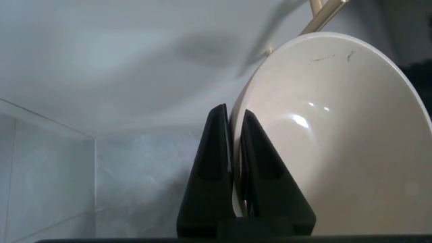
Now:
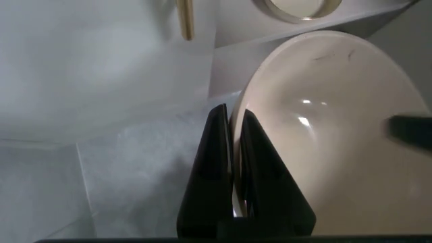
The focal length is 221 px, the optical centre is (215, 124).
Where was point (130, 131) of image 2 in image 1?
[147, 137]
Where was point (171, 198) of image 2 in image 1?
[173, 206]
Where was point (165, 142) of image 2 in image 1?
[177, 152]
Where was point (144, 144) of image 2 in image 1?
[157, 152]
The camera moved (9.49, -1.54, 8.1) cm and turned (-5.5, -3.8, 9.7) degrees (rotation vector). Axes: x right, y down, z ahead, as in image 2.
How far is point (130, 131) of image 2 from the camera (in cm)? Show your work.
In image 1: (147, 137)
Lens distortion: small
Without the rotation = (147, 137) rotated by (5.5, 3.8, -9.7) degrees = (164, 126)
Disparity in x = 164 - 130 = 34 px
Pixels from centre = 164 - 215 = -51 px
Depth = (focal length * move right - pixels from centre * move ahead) / disparity = (221 * 9.49 - (-51) * 8.1) / 34 = (2097.29 - (-413.1)) / 34 = 2510.39 / 34 = 73.8 cm
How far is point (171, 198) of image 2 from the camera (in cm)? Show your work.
In image 1: (173, 206)
Lens distortion: small
Without the rotation = (173, 206) rotated by (5.5, 3.8, -9.7) degrees = (201, 187)
Disparity in x = 201 - 171 = 30 px
Pixels from centre = 201 - 215 = -14 px
Depth = (focal length * move right - pixels from centre * move ahead) / disparity = (221 * 9.49 - (-14) * 8.1) / 30 = (2097.29 - (-113.4)) / 30 = 2210.69 / 30 = 73.7 cm
